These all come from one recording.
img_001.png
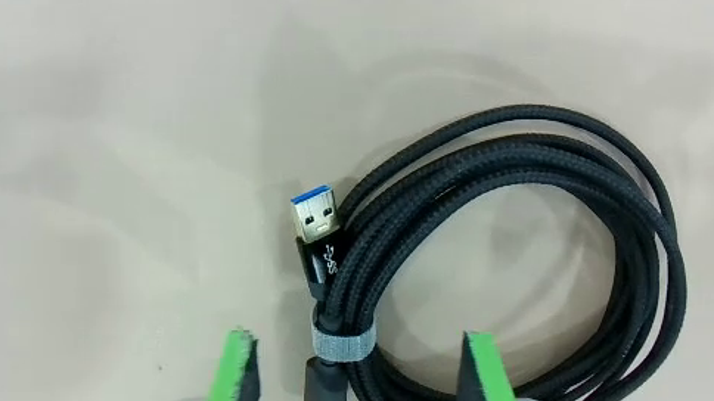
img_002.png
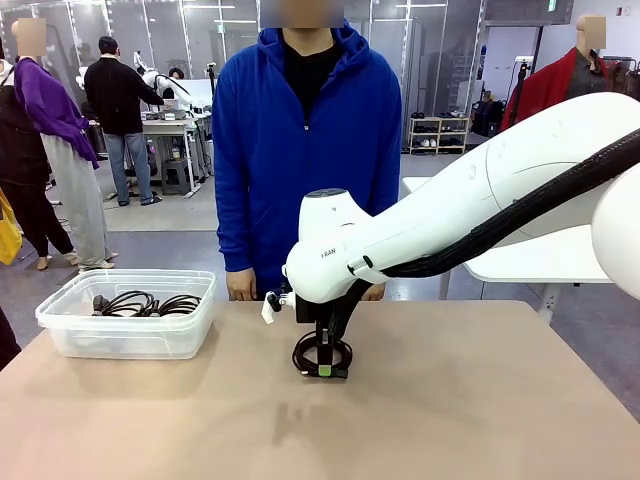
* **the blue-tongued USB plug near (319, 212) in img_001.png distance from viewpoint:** 5.8 inches.
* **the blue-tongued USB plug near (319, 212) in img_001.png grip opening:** 0.5 inches.
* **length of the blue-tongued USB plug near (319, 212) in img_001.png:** 1.1 inches.
